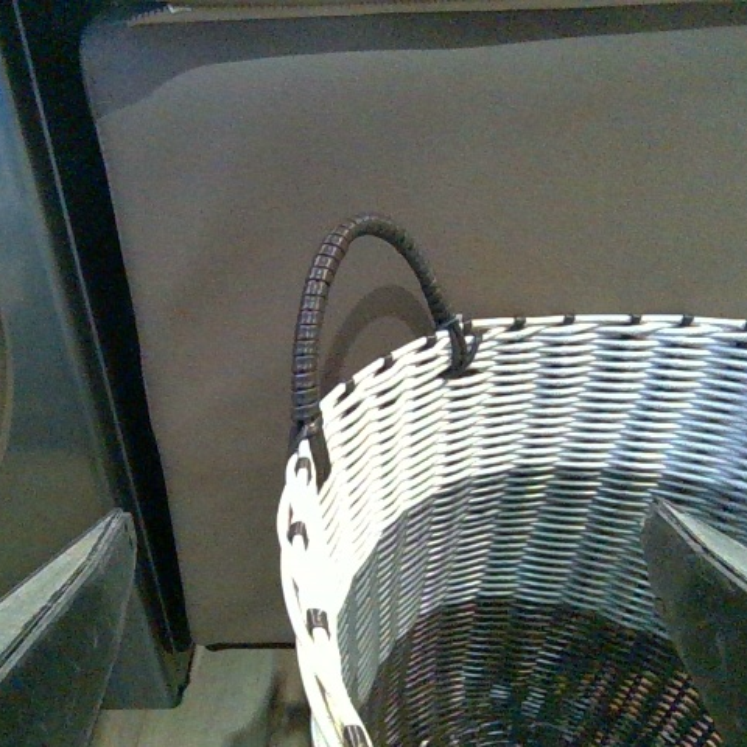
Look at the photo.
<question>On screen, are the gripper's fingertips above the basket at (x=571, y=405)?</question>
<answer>No.</answer>
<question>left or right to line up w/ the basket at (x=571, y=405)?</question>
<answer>To reach the basket at (x=571, y=405), the hand has to go right.</answer>
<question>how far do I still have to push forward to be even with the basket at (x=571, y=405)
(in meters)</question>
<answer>The forward offset of the basket at (x=571, y=405) from the gripper's fingertips along the tool axis is 0.283m.</answer>
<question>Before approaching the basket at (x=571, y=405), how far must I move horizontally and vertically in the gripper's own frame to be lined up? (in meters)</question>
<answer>The sideways and vertical offset from the gripper's axis to the basket at (x=571, y=405) is 0.162m to the right and 0.157m down.</answer>
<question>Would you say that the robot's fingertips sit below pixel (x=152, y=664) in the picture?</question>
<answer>No.</answer>
